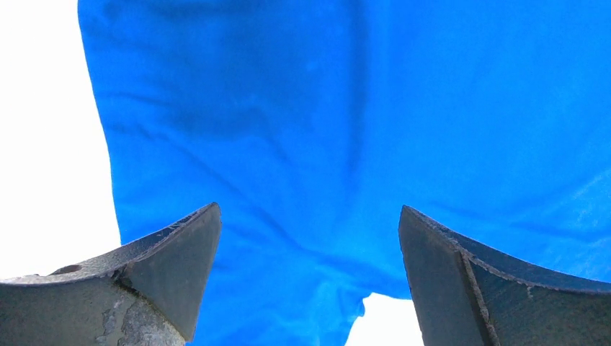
Question: Distance, the spot at (467, 325) to the spot at (142, 41) in inches? Number only.
Answer: 7.4

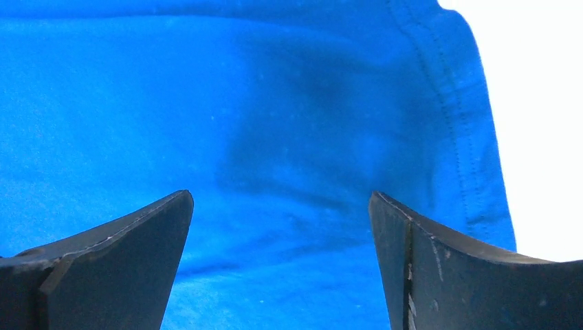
Question: Distance, the spot at (206, 302) to the spot at (538, 189) in inches? Number only.
Answer: 7.9

